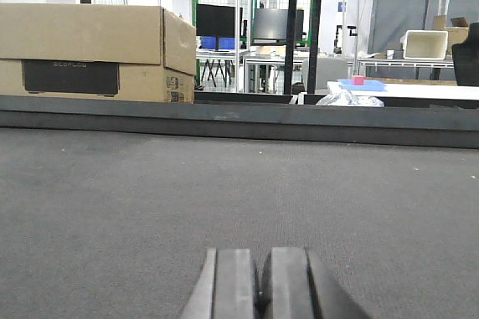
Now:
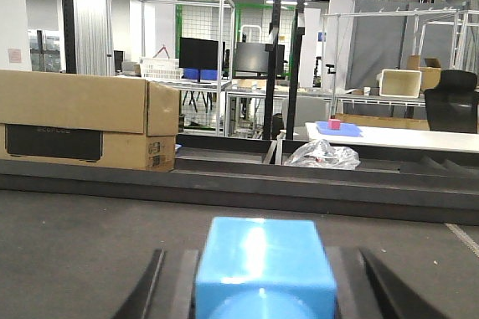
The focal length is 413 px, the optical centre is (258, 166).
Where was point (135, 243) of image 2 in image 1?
[155, 164]
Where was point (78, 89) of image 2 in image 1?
[92, 19]
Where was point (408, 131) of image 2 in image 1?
[435, 86]
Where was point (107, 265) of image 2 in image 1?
[128, 180]
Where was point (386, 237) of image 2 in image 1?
[418, 159]
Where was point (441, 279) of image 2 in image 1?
out of view
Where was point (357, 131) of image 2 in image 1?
[381, 86]
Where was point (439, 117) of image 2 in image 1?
[467, 76]
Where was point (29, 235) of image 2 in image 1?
[49, 159]
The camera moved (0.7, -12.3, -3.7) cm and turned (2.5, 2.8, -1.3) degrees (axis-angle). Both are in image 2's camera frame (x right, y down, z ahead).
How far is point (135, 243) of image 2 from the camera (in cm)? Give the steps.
Match in image 1: (155, 164)
Lens distortion: small
With the camera's turn undone = (155, 164) rotated by (-2.5, -2.8, 1.3) degrees = (133, 180)
Disparity in y = 180 - 243 = -63 px
Pixels from centre = 180 - 166 = 14 px
Depth = (focal length * move down - pixels from centre * move ahead) / disparity = (413 * (-12.3) - 14 * (-3.7)) / (-63) = (-5079.9 - (-51.8)) / (-63) = -5028.1 / (-63) = 79.8 cm
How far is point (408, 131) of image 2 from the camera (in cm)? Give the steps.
Match in image 1: (435, 86)
Lens distortion: small
With the camera's turn undone = (435, 86) rotated by (-2.5, -2.8, 1.3) degrees = (412, 110)
Disparity in y = 110 - 131 = -21 px
Pixels from centre = 110 - 166 = -56 px
Depth = (focal length * move down - pixels from centre * move ahead) / disparity = (413 * (-12.3) - (-56) * (-3.7)) / (-21) = (-5079.9 - 207.2) / (-21) = -5287.1 / (-21) = 251.8 cm
